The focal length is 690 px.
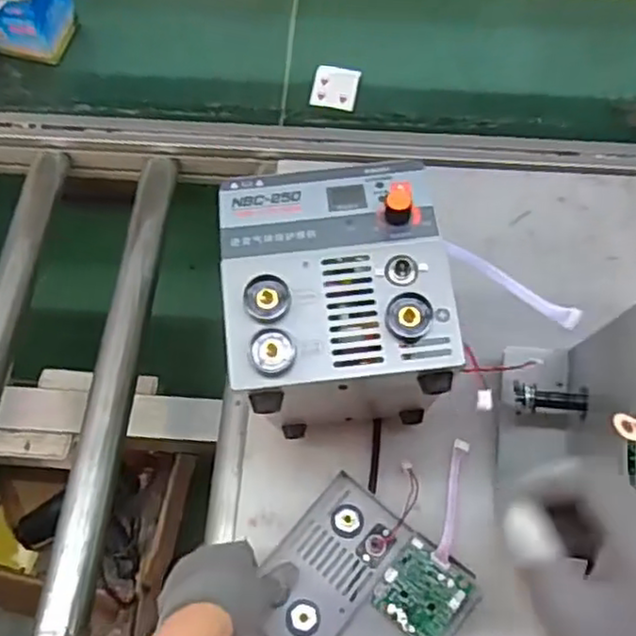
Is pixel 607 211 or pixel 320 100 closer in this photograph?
pixel 607 211

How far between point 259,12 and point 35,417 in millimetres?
711

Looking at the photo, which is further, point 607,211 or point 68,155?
point 68,155

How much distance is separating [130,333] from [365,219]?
1.318 ft

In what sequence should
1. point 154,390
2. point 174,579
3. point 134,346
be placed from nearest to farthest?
1. point 174,579
2. point 134,346
3. point 154,390

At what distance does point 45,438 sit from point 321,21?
72.9cm

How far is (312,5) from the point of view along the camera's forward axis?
1024 millimetres

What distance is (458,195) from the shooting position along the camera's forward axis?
0.850 meters

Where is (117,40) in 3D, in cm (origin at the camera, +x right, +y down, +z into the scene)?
(-30.0, -41.4, 101.7)

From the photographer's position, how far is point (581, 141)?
92.4 cm

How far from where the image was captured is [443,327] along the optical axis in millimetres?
456

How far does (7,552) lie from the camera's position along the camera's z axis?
1.323m

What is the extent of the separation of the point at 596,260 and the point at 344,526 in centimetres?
44.7

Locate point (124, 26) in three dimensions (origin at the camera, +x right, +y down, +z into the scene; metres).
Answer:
(-0.288, -0.434, 1.014)

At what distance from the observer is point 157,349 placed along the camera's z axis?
0.988 m

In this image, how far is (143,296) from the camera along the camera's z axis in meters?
0.822

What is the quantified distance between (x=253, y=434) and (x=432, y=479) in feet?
0.616

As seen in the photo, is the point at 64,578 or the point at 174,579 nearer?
the point at 174,579

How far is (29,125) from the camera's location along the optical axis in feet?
3.029

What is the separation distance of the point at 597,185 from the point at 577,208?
0.071 m

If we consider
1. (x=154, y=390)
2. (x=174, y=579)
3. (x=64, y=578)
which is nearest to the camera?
(x=174, y=579)

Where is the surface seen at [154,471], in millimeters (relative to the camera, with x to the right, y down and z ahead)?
(-322, 301, 1349)

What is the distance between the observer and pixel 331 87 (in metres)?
0.934
